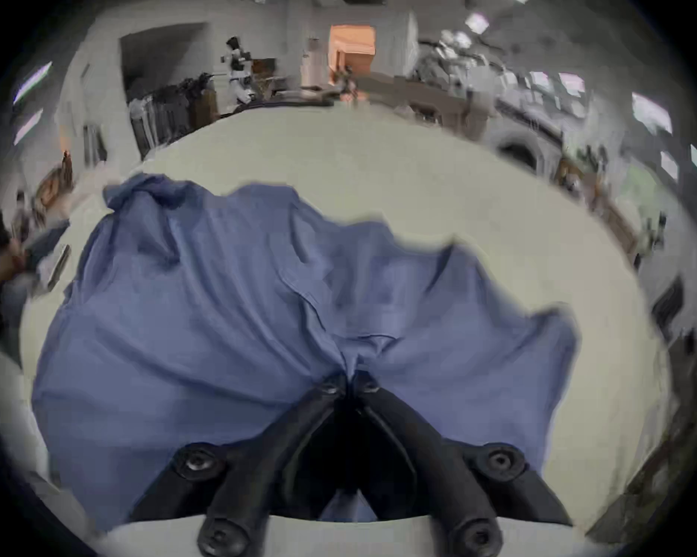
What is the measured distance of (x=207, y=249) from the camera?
0.538 feet

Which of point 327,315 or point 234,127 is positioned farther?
point 234,127

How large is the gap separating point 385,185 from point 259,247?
0.179 metres

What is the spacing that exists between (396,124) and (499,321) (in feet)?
2.078

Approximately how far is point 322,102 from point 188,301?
2.511 ft

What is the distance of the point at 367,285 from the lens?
0.540 feet

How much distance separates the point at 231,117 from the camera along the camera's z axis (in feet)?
1.557

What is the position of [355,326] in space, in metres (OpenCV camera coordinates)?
(0.005, 0.034, 0.148)

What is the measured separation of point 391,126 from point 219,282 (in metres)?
0.609

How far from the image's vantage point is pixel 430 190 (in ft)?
0.889

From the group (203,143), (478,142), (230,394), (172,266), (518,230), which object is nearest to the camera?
(230,394)

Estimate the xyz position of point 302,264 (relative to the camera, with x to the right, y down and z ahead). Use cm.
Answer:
(-3.7, -1.1, 16.7)

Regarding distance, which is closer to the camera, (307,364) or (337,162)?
(307,364)

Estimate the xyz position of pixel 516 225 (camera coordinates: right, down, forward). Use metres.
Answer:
(0.271, -0.086, 0.268)

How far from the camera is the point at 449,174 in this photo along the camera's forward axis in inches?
12.85

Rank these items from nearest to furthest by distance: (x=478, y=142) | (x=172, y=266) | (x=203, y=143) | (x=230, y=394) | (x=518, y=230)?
(x=230, y=394), (x=172, y=266), (x=518, y=230), (x=203, y=143), (x=478, y=142)

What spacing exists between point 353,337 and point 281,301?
0.192 ft

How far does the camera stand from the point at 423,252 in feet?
0.630

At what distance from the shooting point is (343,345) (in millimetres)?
140

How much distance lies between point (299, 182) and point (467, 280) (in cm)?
21.6

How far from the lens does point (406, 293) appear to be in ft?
0.548

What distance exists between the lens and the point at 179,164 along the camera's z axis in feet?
0.866

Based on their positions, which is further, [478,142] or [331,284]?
[478,142]
